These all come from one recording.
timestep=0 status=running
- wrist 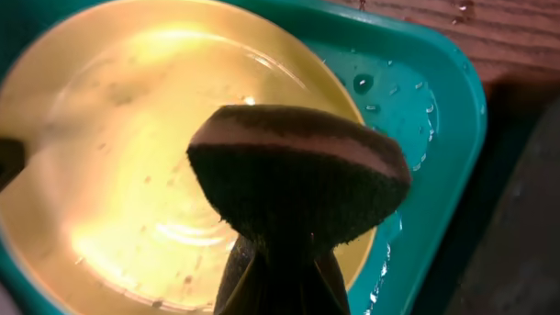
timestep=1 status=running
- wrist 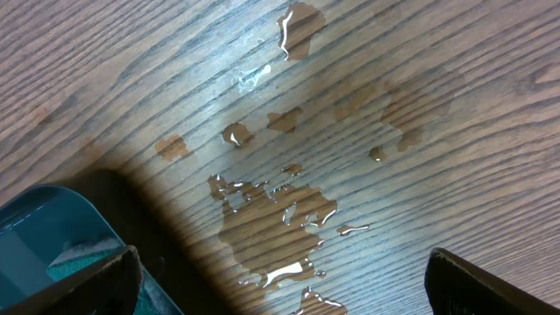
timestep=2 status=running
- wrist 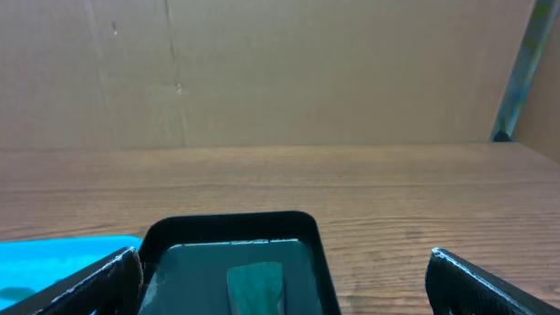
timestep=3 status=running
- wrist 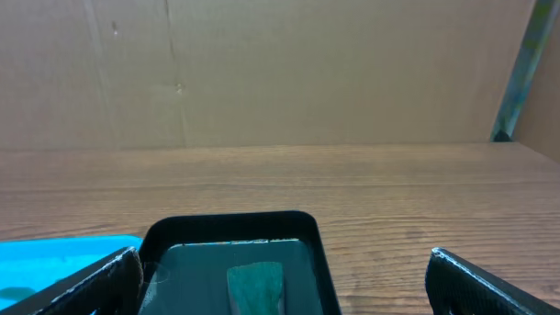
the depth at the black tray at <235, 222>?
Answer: roughly 35.7 centimeters
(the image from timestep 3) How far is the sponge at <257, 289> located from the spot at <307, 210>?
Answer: roughly 17.5 centimeters
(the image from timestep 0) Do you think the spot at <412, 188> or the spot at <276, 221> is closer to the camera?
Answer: the spot at <276, 221>
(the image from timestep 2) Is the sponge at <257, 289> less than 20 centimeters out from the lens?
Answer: no
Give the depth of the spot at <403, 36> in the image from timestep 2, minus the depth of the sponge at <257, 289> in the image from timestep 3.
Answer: 28.8 centimeters
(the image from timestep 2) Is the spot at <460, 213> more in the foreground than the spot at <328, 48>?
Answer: yes
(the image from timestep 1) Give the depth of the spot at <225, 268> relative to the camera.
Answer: roughly 21.6 centimeters
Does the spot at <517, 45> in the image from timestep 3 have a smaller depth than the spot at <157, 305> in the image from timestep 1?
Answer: no
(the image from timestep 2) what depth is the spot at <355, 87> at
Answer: roughly 59.6 centimeters
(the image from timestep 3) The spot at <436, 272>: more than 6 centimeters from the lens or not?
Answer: yes
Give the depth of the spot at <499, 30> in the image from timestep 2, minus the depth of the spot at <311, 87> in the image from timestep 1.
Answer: 39.0 centimeters
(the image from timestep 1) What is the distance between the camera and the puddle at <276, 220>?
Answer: roughly 20.2 centimeters
